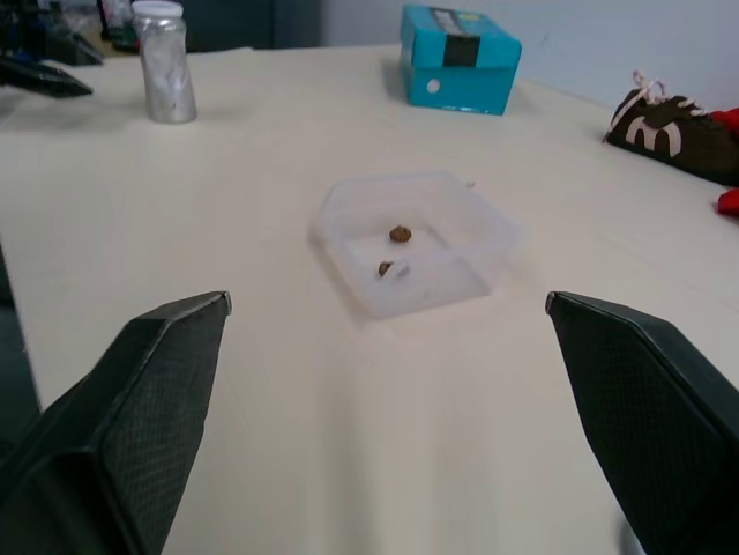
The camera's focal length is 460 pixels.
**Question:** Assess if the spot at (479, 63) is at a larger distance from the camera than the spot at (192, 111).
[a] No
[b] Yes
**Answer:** [b]

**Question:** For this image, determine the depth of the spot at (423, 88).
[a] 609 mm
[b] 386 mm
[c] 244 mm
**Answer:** [a]

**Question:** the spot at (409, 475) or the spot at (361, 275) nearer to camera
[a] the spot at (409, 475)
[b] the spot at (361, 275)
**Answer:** [a]

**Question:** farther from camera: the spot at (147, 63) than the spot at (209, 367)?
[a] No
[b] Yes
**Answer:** [b]

